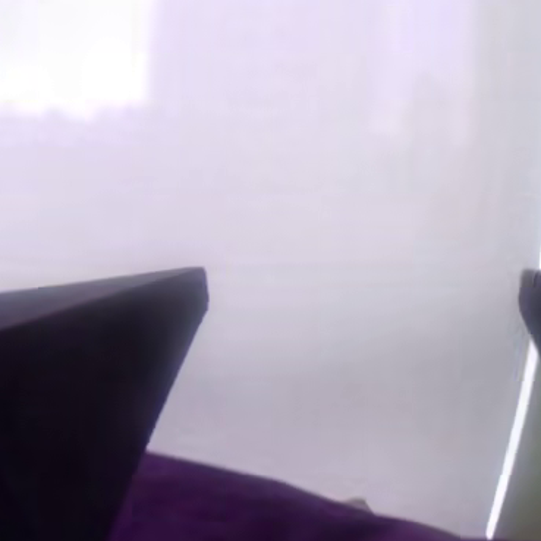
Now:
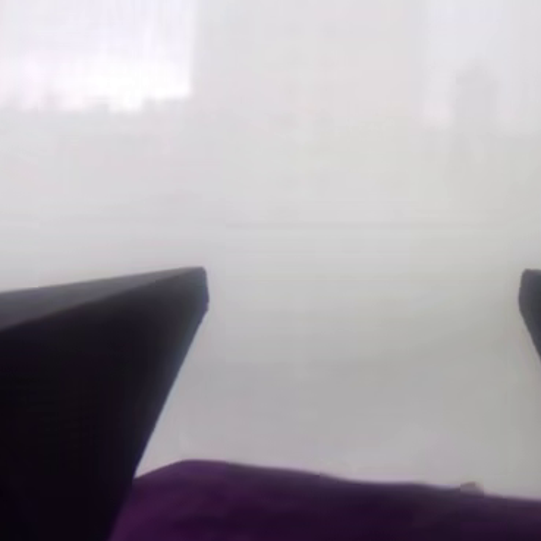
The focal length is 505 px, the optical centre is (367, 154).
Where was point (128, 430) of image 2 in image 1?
on the gripper
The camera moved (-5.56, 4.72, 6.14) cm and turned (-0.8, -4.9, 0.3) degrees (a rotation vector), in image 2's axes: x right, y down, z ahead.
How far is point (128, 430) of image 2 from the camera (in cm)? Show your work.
In image 1: it moves with the camera, so can't triangulate
Estimated depth: about 6.9 cm
